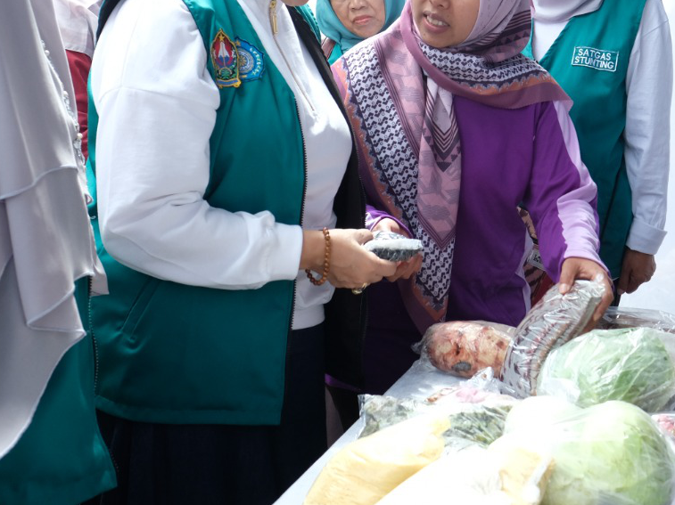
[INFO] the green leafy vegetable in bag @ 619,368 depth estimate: 1.51 m
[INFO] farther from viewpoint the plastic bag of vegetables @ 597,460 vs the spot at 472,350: the spot at 472,350
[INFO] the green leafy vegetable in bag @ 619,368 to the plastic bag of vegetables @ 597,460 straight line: 0.30 m
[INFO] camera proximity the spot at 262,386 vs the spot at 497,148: the spot at 262,386
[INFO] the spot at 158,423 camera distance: 1.57 m
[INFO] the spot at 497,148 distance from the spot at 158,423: 0.84 m
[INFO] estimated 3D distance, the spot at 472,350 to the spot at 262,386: 0.35 m
